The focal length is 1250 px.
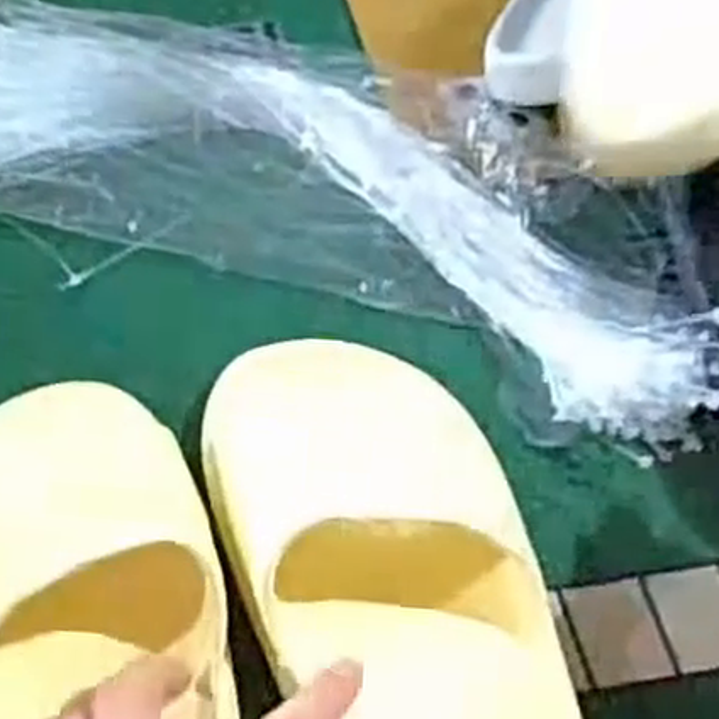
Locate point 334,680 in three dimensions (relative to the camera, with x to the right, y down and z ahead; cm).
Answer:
(-0.7, 9.6, 36.7)

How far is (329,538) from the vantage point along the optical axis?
425mm

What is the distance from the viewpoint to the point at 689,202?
0.53 meters

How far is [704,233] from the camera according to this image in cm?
53.0

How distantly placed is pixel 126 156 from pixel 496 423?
0.673 ft

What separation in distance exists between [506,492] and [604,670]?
0.07 m

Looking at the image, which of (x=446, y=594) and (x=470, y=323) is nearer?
(x=446, y=594)

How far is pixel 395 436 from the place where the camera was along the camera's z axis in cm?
46.9

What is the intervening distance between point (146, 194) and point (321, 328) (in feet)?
0.33

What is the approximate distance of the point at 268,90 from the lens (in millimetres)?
588

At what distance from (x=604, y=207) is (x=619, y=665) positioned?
0.645ft

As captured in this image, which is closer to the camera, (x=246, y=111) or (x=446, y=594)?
(x=446, y=594)

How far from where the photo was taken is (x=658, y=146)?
484 mm

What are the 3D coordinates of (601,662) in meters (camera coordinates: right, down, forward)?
(0.086, 0.108, 0.448)

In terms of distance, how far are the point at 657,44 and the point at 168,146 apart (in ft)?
0.69

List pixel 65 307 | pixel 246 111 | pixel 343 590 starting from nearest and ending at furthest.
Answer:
pixel 343 590, pixel 65 307, pixel 246 111

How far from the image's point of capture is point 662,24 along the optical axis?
50.6 centimetres

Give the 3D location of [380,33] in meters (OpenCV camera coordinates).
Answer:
(0.010, -0.163, 0.644)

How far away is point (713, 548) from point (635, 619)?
0.133ft

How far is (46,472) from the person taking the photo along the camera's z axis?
0.43m

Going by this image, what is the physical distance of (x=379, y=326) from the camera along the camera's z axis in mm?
539

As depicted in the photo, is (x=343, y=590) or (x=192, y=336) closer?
(x=343, y=590)

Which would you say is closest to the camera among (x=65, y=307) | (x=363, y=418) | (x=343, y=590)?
(x=343, y=590)
